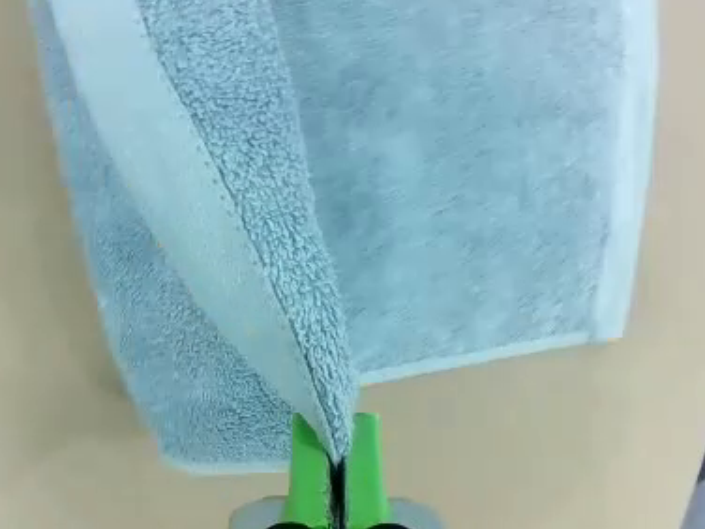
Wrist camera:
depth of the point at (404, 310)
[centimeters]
The camera is 25.1cm from the point at (404, 310).
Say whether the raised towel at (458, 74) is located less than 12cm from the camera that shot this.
No
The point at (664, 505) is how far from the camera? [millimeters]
I'd estimate 359mm.
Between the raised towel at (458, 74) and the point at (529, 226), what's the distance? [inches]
It comes to 2.6in.
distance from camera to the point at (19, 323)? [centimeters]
The depth is 20.7cm.
